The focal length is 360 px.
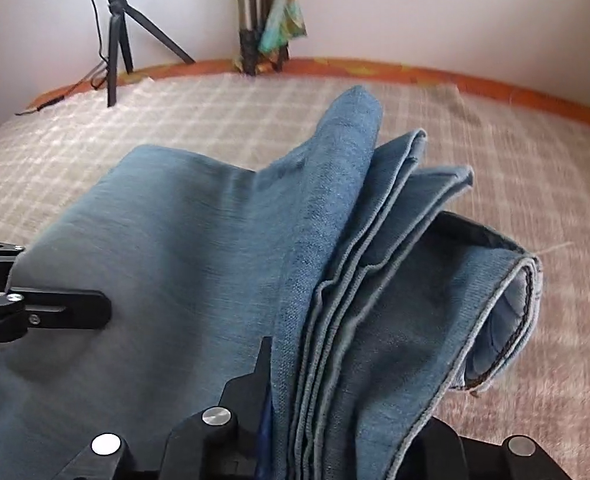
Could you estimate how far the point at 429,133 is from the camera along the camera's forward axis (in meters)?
0.346

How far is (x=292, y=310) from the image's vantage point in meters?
0.092

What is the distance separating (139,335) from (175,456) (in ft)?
0.295

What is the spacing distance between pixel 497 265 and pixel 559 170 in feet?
1.024

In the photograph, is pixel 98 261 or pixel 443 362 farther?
pixel 98 261

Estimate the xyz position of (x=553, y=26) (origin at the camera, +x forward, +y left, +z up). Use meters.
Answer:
(0.343, -0.355, 0.301)

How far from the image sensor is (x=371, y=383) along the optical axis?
0.280 ft

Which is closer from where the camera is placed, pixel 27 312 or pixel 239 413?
pixel 239 413

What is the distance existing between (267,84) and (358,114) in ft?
1.203

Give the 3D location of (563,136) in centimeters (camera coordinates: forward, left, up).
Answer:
(33.5, -32.0, 12.7)

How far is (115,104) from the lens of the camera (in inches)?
18.87

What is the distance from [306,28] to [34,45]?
2.003 feet

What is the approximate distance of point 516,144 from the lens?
0.325m

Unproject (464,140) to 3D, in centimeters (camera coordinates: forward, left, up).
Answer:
(33.5, -17.3, 10.3)

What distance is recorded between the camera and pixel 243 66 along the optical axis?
0.460 m

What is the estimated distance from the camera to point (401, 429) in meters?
0.069

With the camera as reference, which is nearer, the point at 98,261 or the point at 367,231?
the point at 367,231

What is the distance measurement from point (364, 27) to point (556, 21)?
28.4cm

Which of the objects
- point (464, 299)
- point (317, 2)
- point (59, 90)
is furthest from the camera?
point (59, 90)

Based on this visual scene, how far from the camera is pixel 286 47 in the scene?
46.6cm

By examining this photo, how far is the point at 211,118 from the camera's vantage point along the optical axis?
40.5cm

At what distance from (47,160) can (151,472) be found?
1.633 feet

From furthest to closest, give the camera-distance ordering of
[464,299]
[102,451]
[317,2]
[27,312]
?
[317,2]
[27,312]
[464,299]
[102,451]
